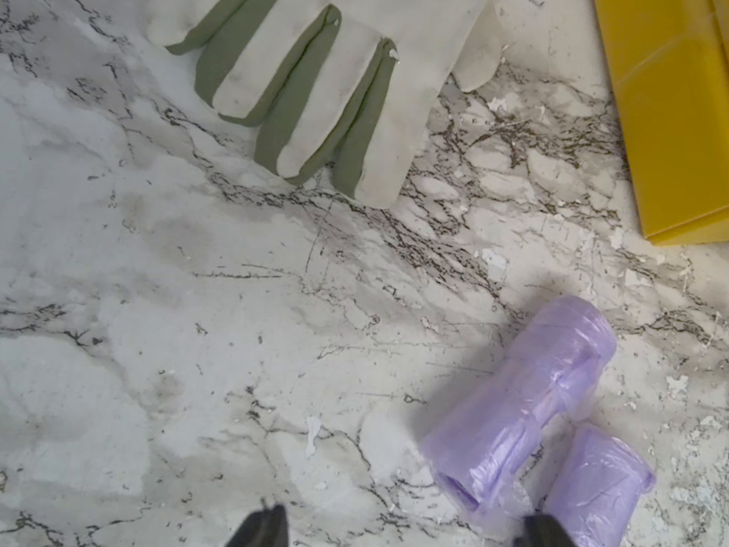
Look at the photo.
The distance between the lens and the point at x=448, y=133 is 27.8 cm.
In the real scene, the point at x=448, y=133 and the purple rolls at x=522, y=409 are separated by 13.9 cm, point to point.
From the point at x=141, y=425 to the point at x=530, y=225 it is 20.8 cm.
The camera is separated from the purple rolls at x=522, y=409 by 22.4 cm.
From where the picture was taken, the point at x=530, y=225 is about 27.9 cm away.
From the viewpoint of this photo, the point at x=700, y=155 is 24.4 cm away.
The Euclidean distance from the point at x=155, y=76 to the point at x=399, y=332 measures 16.2 cm.
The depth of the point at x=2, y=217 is 22.4 cm.
